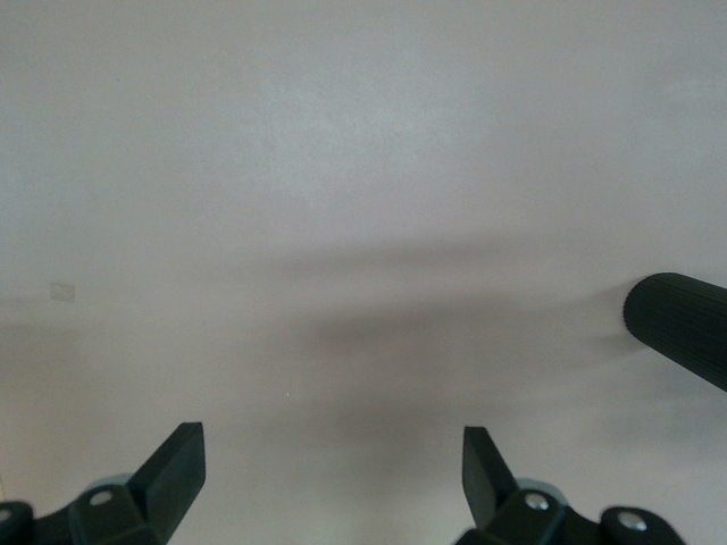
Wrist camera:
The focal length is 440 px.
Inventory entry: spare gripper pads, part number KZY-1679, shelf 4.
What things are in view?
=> A black ribbed cylindrical object, two dark gripper fingers with metal screws, and a pale surface with a small faint square mark are in view.
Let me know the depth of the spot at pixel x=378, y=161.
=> 505 mm.
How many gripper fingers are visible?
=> Two gripper fingers.
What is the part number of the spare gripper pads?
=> The part number is KZY-1679.
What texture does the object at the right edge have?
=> It has fine ridges running along its length.
